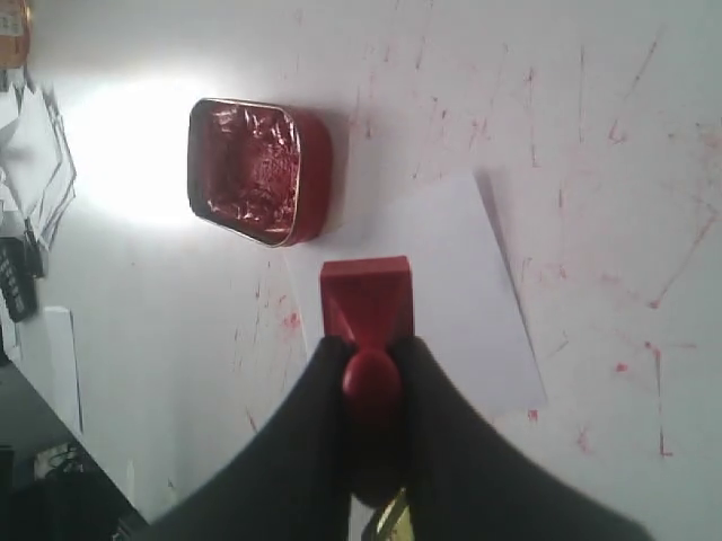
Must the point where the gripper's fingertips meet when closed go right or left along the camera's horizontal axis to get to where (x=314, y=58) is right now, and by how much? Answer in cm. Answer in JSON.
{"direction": "left", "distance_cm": 2.8}

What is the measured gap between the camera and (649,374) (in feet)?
0.644

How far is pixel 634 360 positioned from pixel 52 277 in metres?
0.725

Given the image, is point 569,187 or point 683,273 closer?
point 683,273

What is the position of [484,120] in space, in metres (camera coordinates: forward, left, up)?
(0.239, -0.053, 0.055)

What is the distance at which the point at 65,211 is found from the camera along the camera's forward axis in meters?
0.668

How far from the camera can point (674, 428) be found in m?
0.191

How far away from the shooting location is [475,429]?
8.0 centimetres

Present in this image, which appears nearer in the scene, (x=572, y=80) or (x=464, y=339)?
(x=572, y=80)

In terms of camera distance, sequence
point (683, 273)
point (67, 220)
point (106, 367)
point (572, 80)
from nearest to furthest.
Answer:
point (683, 273) → point (572, 80) → point (106, 367) → point (67, 220)

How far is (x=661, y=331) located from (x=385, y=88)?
16.6 cm

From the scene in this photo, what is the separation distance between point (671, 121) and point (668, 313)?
0.065 metres

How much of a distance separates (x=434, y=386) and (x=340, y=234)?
22.0 centimetres

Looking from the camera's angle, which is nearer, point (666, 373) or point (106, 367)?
point (666, 373)

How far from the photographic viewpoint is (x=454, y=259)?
0.830 ft

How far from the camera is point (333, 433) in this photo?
93mm

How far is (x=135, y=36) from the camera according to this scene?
49.4cm

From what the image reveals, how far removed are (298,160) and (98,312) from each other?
1.328 feet

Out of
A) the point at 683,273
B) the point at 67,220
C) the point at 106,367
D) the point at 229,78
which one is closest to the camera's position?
the point at 683,273

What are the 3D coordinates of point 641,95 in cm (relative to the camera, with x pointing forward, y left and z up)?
(19.4, -9.7, 5.3)

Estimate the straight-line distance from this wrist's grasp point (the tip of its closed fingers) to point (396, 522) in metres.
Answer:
0.196

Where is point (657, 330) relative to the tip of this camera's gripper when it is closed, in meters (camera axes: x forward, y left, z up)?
(0.074, -0.101, 0.005)

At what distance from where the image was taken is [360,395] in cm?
9.7

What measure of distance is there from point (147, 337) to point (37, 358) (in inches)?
17.88

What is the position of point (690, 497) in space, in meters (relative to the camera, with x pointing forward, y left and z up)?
(0.188, -0.111, -0.084)

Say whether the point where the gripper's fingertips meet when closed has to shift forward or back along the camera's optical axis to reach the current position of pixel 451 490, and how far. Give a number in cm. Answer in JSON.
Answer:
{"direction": "back", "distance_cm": 5.5}

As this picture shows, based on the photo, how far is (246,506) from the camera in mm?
62
